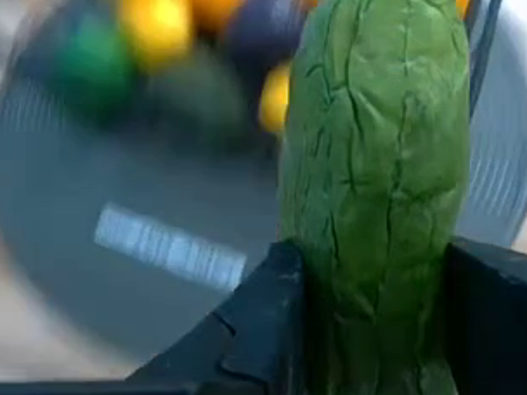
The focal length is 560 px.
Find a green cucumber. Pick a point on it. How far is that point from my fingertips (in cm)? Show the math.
Where the fingertips would meet: at (368, 263), depth ≈ 10.9 cm
Green cucumber: at (378, 184), depth ≈ 8.8 cm
Ahead = object depth - fingertip depth = 8.8 - 10.9 = -2.1 cm
Right of the fingertips ≈ 0.0 cm
Down from the fingertips ≈ -1.6 cm
Straight-line distance = √(ahead² + right² + down²) = √((-2.1)² + 0.0² + (-1.6)²) = 2.6 cm
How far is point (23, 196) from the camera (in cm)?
36.1
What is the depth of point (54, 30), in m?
0.421
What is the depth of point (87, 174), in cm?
36.5
